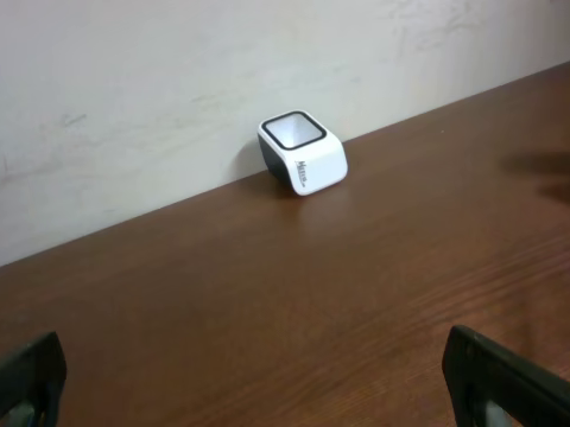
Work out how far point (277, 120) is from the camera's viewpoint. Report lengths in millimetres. 590
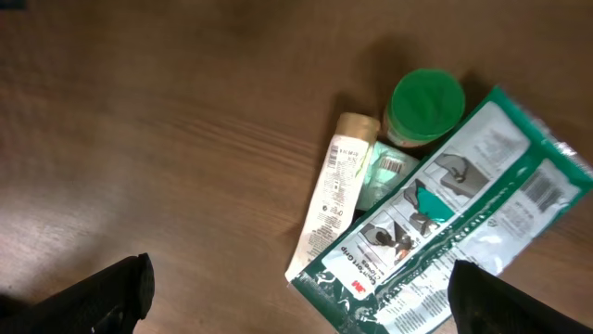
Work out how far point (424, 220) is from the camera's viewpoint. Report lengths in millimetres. 305
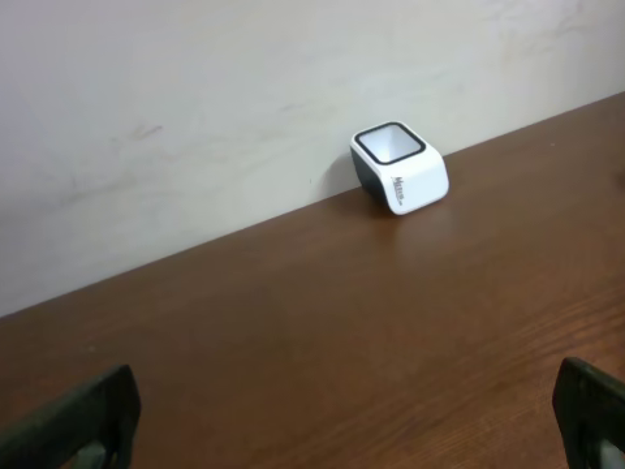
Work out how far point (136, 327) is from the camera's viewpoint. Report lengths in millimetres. 489
